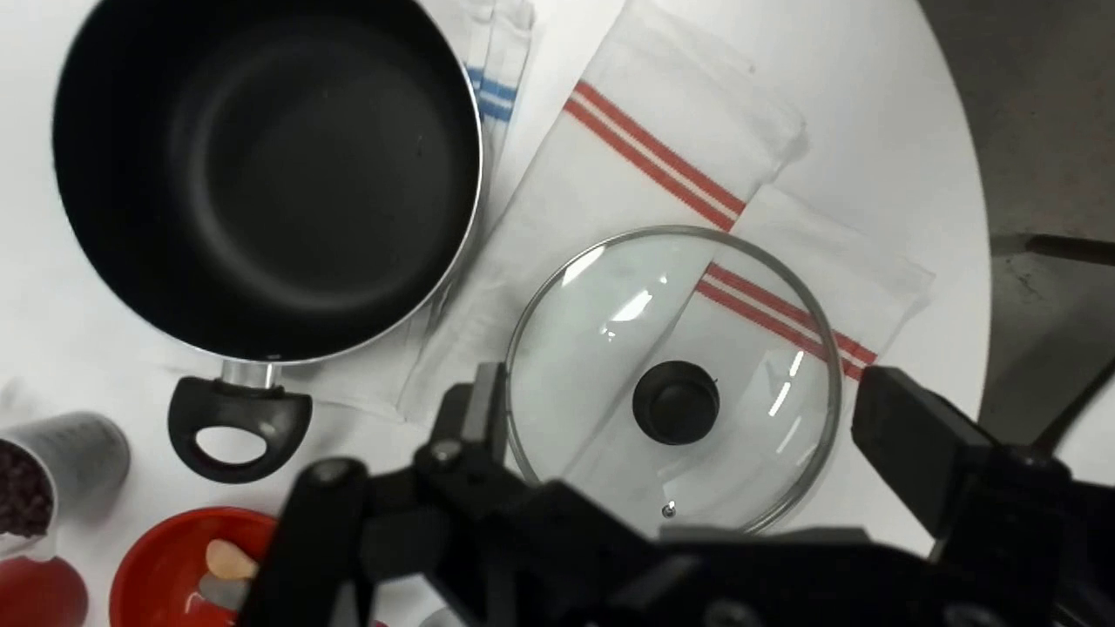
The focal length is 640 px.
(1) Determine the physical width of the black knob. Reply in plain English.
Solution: I'd estimate 5.9 centimetres.
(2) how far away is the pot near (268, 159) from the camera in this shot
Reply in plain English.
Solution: Around 46.4 centimetres.
